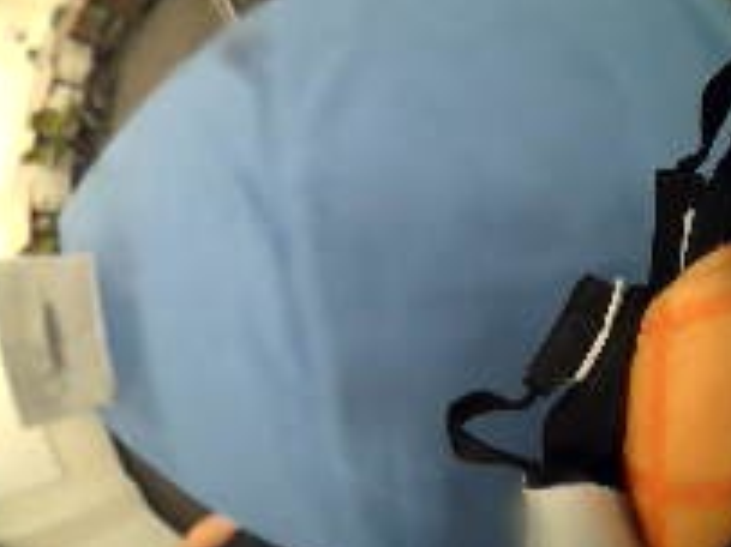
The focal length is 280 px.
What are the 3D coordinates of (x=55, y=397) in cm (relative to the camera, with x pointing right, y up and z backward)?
(-36.6, -18.4, -19.5)

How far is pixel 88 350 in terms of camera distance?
24.6 cm

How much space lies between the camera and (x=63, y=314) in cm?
21.9

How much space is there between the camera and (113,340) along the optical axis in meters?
0.254

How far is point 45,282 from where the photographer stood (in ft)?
0.648

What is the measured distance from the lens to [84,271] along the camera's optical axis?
0.251 m

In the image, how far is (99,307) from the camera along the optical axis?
0.264 meters

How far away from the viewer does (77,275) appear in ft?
0.792

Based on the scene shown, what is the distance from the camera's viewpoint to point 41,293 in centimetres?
19.2

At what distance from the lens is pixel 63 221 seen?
0.336m
